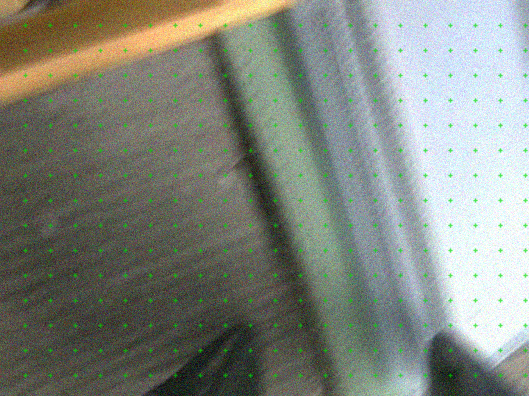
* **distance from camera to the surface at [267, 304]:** 15 cm
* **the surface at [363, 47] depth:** 13 cm
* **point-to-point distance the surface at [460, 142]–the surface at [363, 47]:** 3 cm
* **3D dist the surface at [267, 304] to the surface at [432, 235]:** 4 cm
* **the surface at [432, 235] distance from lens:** 14 cm
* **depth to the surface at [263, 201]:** 15 cm
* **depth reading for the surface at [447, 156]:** 14 cm
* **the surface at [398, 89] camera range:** 13 cm
